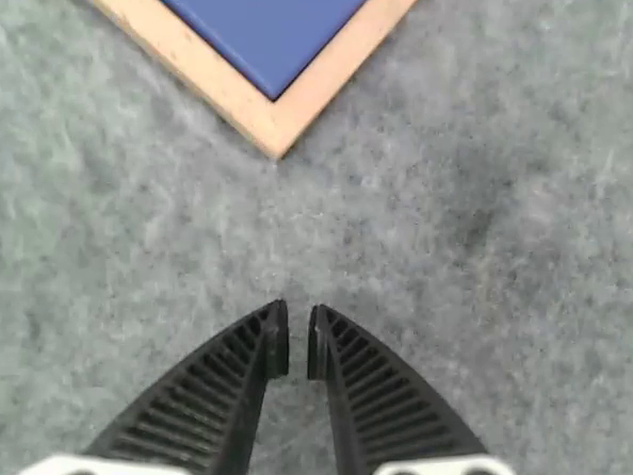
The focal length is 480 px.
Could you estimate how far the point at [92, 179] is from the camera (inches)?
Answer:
4.9 in, roughly.
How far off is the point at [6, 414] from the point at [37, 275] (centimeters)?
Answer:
Somewhere around 3.5 cm.
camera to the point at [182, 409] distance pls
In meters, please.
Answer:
About 0.089 m.
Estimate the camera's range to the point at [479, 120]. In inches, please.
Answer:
Around 6.0 in.
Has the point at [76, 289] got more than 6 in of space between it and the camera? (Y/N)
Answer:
N
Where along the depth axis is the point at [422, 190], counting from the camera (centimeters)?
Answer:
Somewhere near 14.7 cm.
